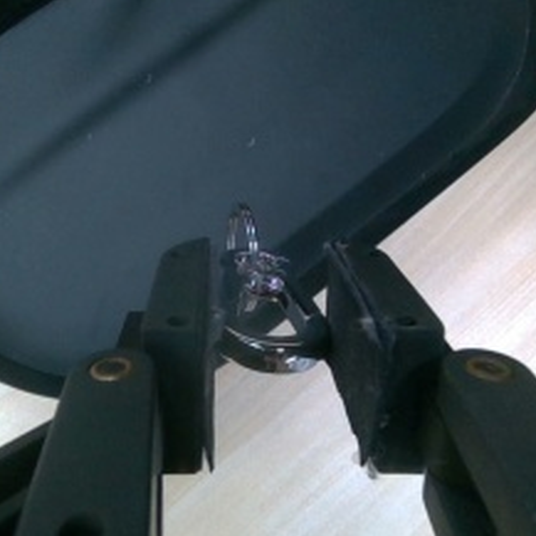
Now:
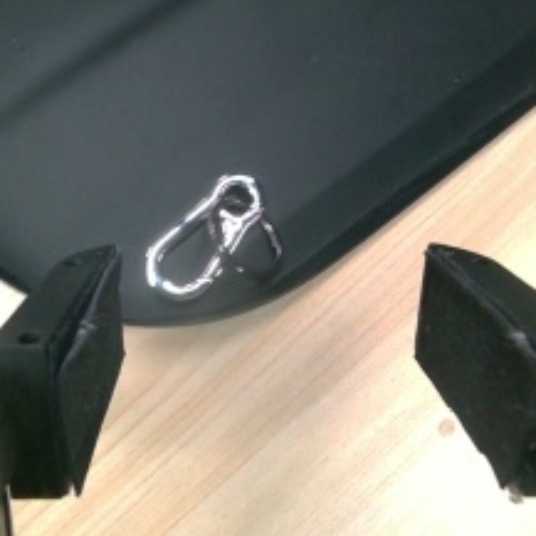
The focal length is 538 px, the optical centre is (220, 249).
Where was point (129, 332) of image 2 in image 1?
hidden
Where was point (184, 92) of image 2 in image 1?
[134, 178]
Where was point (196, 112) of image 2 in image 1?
[146, 196]
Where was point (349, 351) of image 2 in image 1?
[278, 397]
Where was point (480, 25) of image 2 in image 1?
[406, 100]
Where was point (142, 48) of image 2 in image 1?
[96, 139]
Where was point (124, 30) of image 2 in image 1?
[80, 124]
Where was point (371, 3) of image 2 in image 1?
[306, 85]
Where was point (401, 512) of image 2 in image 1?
[318, 525]
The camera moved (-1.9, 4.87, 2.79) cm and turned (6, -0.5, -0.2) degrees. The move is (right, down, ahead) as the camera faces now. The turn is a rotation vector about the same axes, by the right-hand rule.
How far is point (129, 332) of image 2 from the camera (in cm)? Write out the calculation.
Match in image 1: hidden, so can't triangulate
Estimated depth: about 17.3 cm
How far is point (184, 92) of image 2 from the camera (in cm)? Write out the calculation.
Match in image 1: (134, 178)
Lens distortion: small
Corrected for the turn = (134, 178) rotated by (-6, 0.5, 0.2) degrees = (140, 235)
Parallax in y = 235 - 92 = 143 px
Pixels from centre = 235 - 249 = -14 px
Depth = (focal length * move down - pixels from centre * move ahead) / parallax = (538 * 4.87 - (-14) * 2.79) / 143 = (2620.06 - (-39.06)) / 143 = 2659.12 / 143 = 18.6 cm
